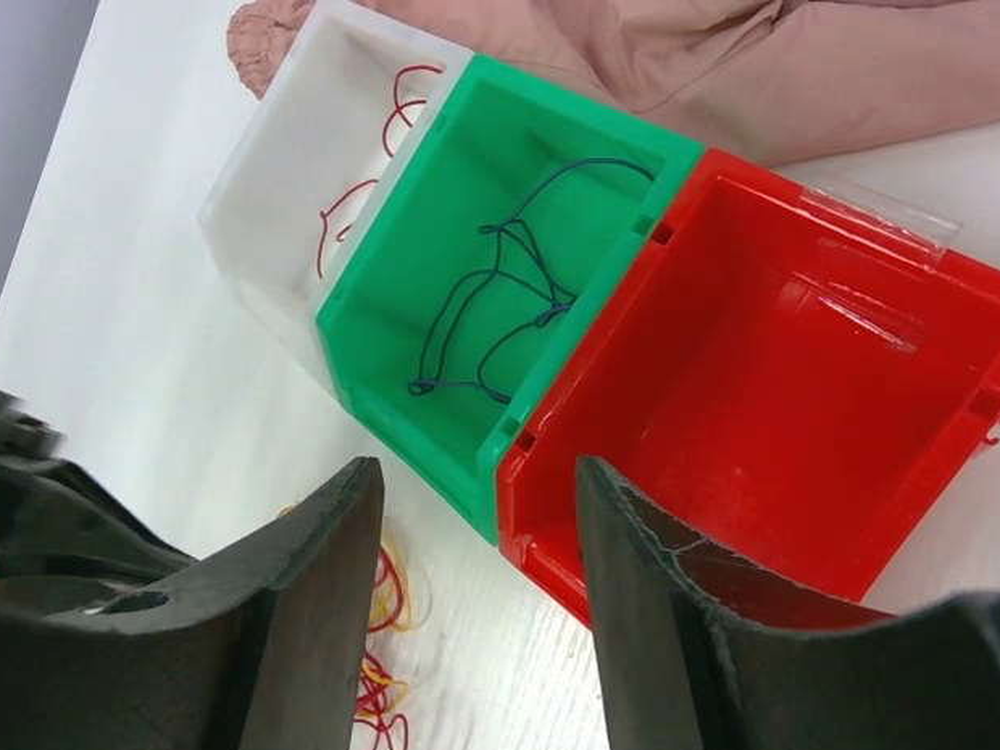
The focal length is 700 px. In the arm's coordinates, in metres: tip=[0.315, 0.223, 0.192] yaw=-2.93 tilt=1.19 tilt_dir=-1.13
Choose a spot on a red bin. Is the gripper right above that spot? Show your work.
Red bin: at (805, 358)
Spot straight below the gripper: (688, 515)
Gap right in the image ≈ 0.054 m
Gap up in the image ≈ 0.062 m
Image right, in the arm's axes = (cos(yaw), sin(yaw)) = (cos(-2.93), sin(-2.93)) = (-0.978, -0.210)
Image up, in the arm's axes = (-sin(yaw), cos(yaw)) = (0.210, -0.978)
Move = gap right × image right + gap up × image up = 0.054 × (-0.978, -0.210) + 0.062 × (0.210, -0.978) = (-0.040, -0.072) m
Goal = tip + move = (0.315, 0.223) + (-0.040, -0.072) = (0.275, 0.151) m
Distance to move = √((-0.040)² + (-0.072)²) = 0.082 m
Lined up (within 0.02 m)? 0.082 ≥ 0.02, so no
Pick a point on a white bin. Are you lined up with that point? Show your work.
White bin: at (312, 149)
Spot straight below the gripper: (688, 515)
Gap right in the image ≈ -0.189 m
Gap up in the image ≈ 0.215 m
Image right, in the arm's axes = (cos(yaw), sin(yaw)) = (cos(-2.93), sin(-2.93)) = (-0.978, -0.210)
Image up, in the arm's axes = (-sin(yaw), cos(yaw)) = (0.210, -0.978)
Move = gap right × image right + gap up × image up = -0.189 × (-0.978, -0.210) + 0.215 × (0.210, -0.978) = (0.230, -0.171) m
Goal = tip + move = (0.315, 0.223) + (0.230, -0.171) = (0.545, 0.052) m
Distance to move = √(0.230² + (-0.171)²) = 0.287 m
Lined up (within 0.02 m)? 0.287 ≥ 0.02, so no
